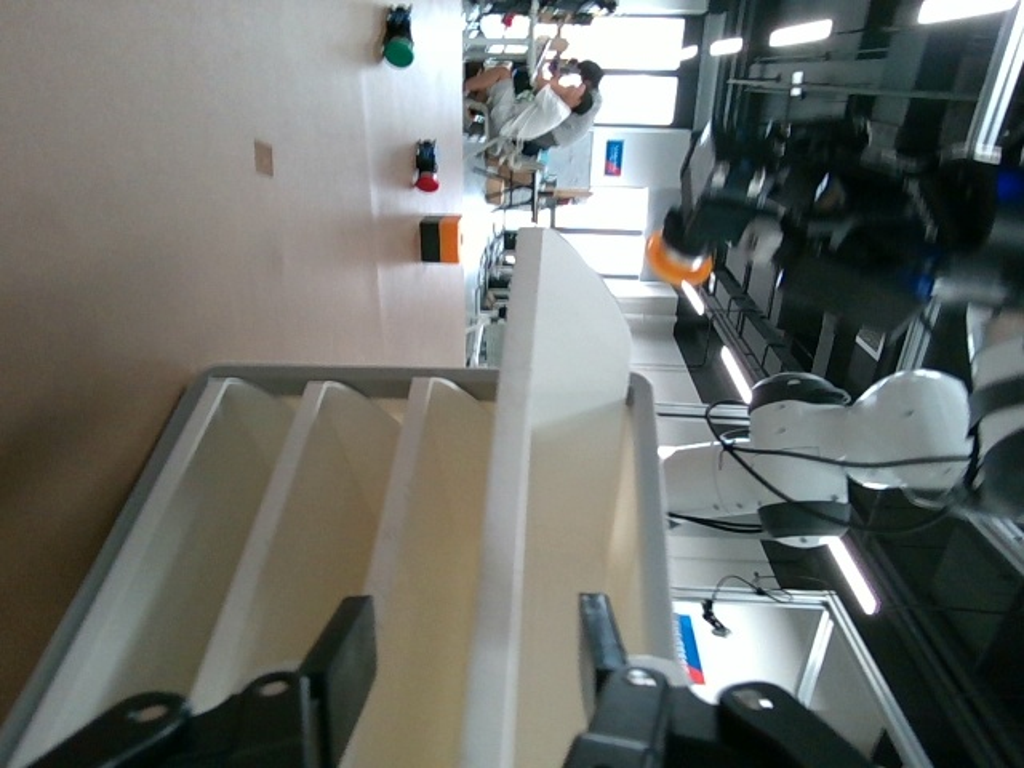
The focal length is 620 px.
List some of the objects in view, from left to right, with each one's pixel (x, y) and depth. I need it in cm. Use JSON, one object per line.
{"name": "green and black object", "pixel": [397, 42], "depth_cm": 74.9}
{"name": "red and black object", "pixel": [428, 180], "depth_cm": 95.7}
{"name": "orange and black block", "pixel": [440, 240], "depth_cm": 102.3}

